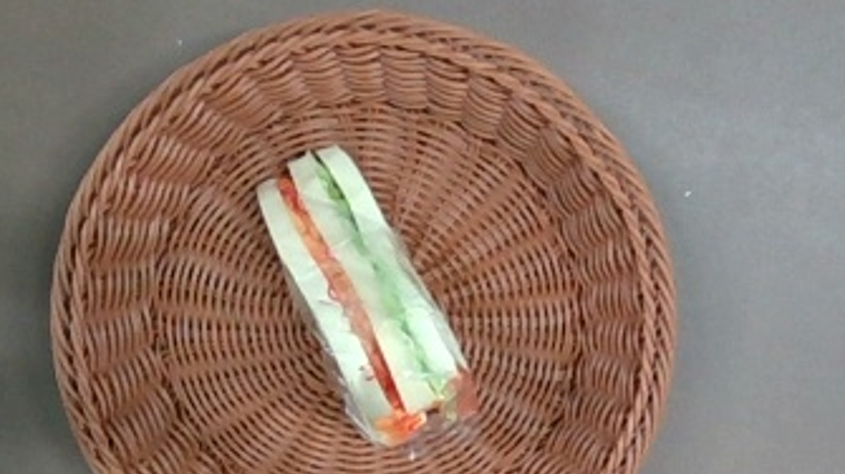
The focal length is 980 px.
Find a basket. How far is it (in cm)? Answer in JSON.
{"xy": [155, 389], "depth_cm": 50.2}
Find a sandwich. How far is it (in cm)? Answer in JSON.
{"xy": [367, 296], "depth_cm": 41.9}
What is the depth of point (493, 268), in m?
0.497
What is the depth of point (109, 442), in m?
0.477
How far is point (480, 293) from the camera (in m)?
0.498
